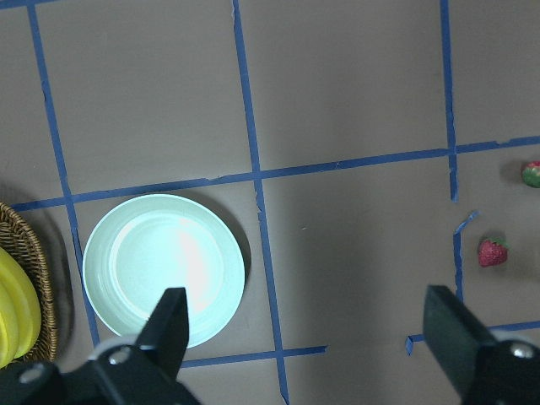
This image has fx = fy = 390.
lateral move to align with the plate seen at (158, 242): Left by 16.7 cm
the plate seen at (158, 242) ahead of fingertips along the gripper's axis: 32.1 cm
the bumpy strawberry seen at (494, 249) L/R of the jaws: Right
approach-axis distance from the gripper tips to the bumpy strawberry seen at (494, 249): 30.5 cm
